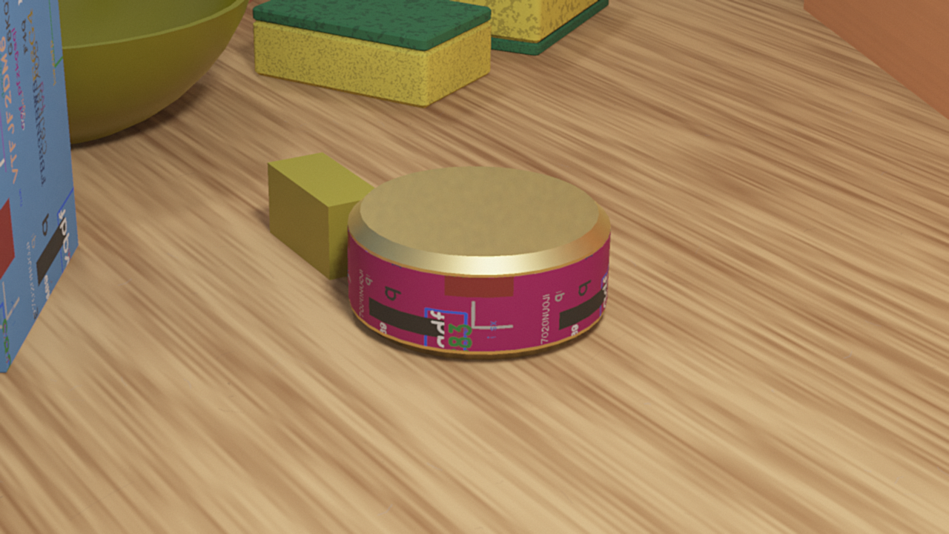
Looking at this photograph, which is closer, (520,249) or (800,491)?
(800,491)

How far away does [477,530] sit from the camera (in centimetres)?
45.3

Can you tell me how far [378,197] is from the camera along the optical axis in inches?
22.41

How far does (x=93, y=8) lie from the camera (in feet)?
2.622

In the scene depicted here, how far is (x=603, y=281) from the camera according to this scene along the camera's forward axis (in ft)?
1.824

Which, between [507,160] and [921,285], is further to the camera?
[507,160]

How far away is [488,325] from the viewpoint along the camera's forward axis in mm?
532

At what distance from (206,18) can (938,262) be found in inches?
11.54

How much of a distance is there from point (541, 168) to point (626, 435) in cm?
21.4

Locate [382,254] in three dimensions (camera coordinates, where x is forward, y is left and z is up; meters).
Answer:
(0.536, 0.028, 0.004)

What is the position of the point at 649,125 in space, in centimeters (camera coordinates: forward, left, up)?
(74.3, -7.5, 6.0)

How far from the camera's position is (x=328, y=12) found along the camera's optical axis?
0.777 metres

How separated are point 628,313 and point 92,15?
344mm

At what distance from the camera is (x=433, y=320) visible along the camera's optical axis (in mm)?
534

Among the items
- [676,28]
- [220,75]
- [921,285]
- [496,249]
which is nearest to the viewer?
[496,249]

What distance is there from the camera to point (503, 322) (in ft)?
1.745

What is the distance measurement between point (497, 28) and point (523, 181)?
0.859 ft
